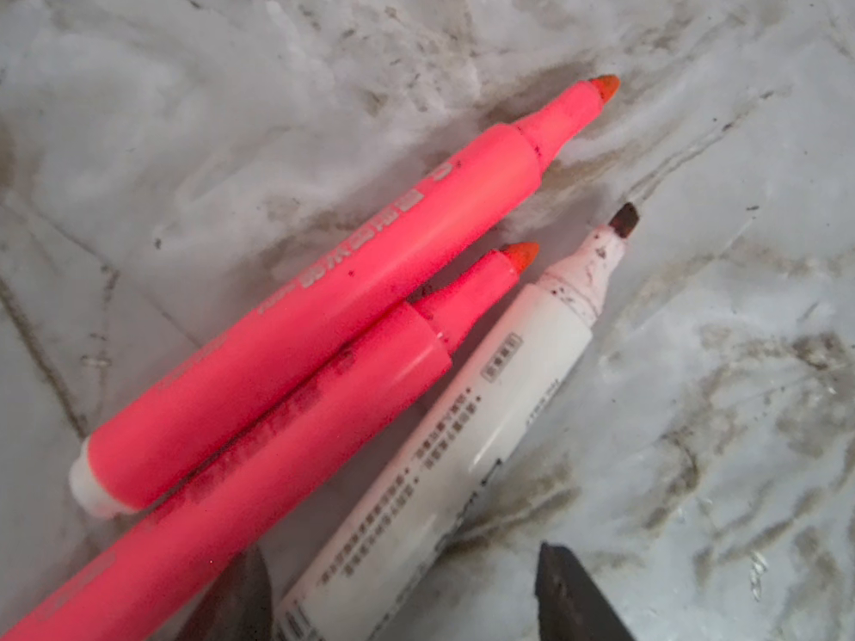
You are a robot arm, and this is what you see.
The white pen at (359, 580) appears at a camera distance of 10 cm.
